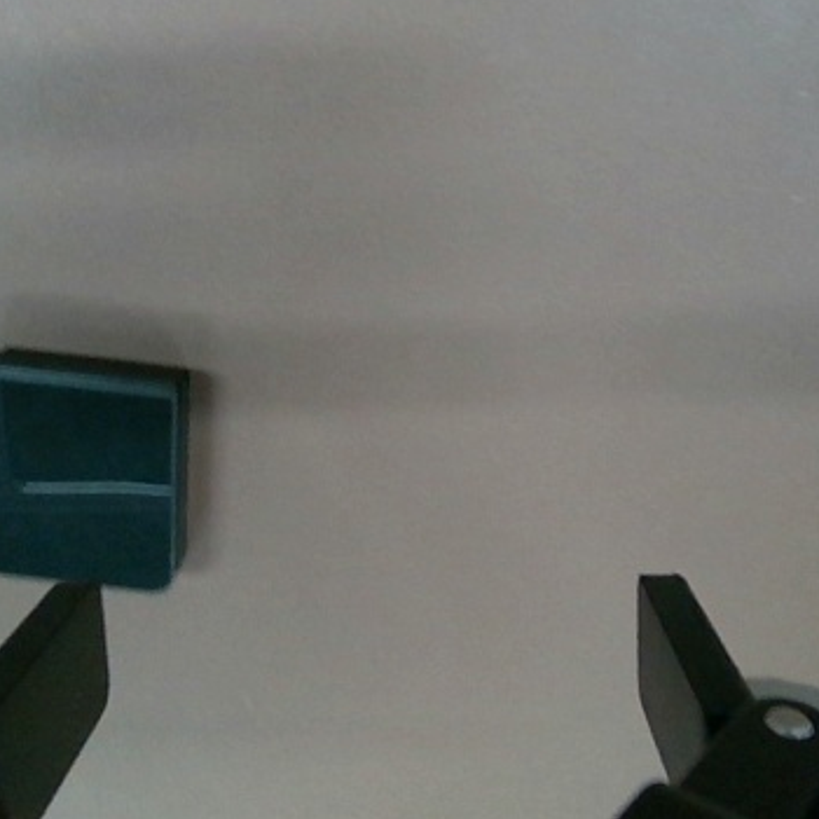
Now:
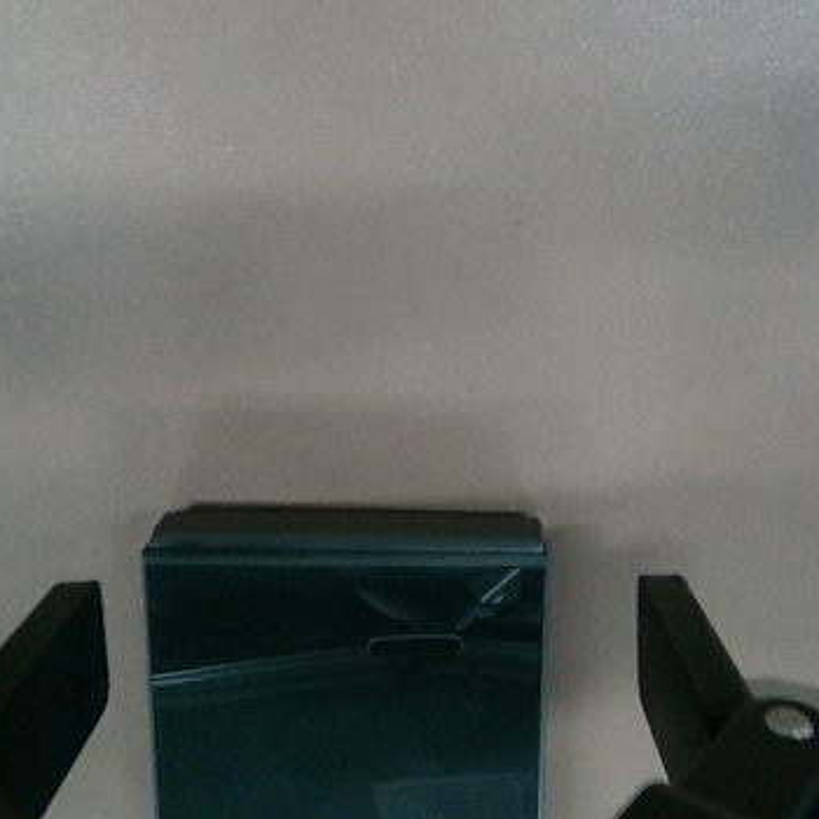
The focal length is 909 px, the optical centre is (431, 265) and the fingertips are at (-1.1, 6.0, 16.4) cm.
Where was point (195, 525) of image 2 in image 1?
[0, 358]
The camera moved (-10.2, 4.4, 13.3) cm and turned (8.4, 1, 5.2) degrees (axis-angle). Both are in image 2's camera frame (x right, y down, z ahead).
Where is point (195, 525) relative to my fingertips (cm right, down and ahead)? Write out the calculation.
In image 1: (0, 358)
Lens distortion: small
Without the rotation = (0, 358) rotated by (-8.4, -1, -5.2) degrees = (-16, 538)
Shift in x = -16 - 195 = -211 px
Pixels from centre = -16 - 431 = -447 px
Depth = (focal length * move right - pixels from centre * move ahead) / shift = (909 * (-10.2) - (-447) * 13.3) / (-211) = (-9271.8 - (-5945.1)) / (-211) = -3326.7 / (-211) = 15.8 cm
Right of the camera = (x - centre x) * depth / focal length = (195 - 431) * 15.8 / 909 = -4.1 cm
Down from the camera = (y - centre y) * depth / focal length = (525 - 265) * 15.8 / 909 = 4.5 cm
From the fingertips = (right, down, depth) - fingertips = (-4.1, 4.5, 15.8) - (-1.1, 6.0, 16.4) = (-3.0, -1.5, -0.6) cm
Between the fingers? maybe
